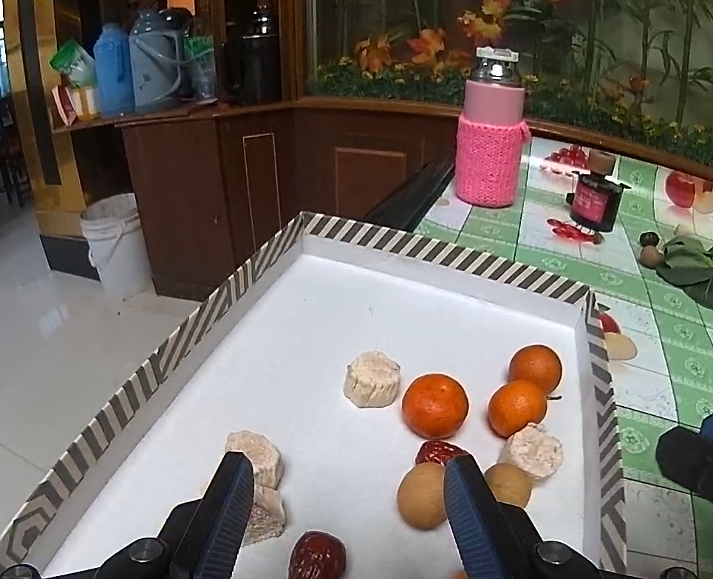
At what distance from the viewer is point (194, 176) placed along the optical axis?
1.402 metres

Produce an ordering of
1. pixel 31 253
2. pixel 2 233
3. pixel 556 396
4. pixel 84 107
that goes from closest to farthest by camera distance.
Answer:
pixel 556 396
pixel 84 107
pixel 31 253
pixel 2 233

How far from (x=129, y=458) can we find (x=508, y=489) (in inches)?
6.84

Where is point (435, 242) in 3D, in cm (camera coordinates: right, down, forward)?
(5.6, -3.4, 32.2)

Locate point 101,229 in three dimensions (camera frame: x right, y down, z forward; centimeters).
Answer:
(-99.2, -26.7, 158.7)

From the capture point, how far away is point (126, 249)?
1639mm

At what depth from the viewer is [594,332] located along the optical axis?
0.865ft

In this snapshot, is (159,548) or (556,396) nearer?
(159,548)

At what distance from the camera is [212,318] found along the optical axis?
0.803ft

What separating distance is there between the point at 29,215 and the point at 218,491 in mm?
3657

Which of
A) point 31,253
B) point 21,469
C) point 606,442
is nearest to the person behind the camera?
point 606,442

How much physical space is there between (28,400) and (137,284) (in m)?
0.672

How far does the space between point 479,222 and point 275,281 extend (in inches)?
9.98

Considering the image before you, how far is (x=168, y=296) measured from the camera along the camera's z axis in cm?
172.5

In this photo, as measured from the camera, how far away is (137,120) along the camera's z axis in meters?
1.318

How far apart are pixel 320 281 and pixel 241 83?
4.052ft

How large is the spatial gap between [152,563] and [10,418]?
5.159ft

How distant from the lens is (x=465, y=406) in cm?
21.0

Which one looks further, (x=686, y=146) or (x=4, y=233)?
(x=4, y=233)

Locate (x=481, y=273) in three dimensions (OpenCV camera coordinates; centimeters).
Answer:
(8.8, -1.3, 31.7)

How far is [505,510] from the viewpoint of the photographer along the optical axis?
87 millimetres

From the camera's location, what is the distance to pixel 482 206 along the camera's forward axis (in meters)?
0.518

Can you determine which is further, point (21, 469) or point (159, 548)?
point (21, 469)
